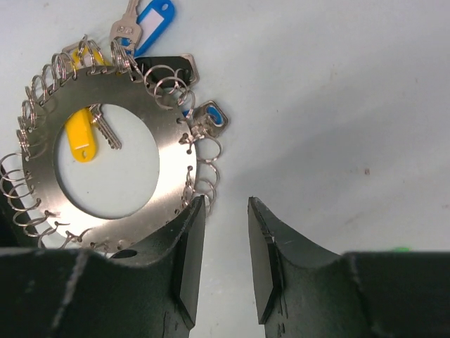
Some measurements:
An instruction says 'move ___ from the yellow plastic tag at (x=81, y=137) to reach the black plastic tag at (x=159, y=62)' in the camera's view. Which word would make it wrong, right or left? left
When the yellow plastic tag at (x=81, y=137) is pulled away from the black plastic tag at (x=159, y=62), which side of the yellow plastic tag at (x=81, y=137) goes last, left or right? right
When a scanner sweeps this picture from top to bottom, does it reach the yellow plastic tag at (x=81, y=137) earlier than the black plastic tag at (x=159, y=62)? no
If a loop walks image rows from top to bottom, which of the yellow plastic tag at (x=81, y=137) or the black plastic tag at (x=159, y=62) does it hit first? the black plastic tag
